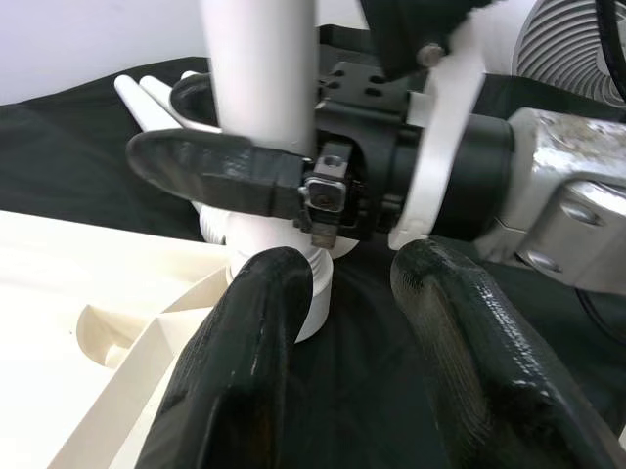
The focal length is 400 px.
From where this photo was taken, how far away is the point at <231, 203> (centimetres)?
It's 13.6 cm away.
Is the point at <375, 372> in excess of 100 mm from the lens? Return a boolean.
true
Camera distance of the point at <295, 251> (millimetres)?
The depth is 101 mm.
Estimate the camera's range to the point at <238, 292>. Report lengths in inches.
I'd say 2.9 in.
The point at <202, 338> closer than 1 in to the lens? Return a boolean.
false
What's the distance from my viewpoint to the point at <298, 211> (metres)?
Close to 0.131 m.
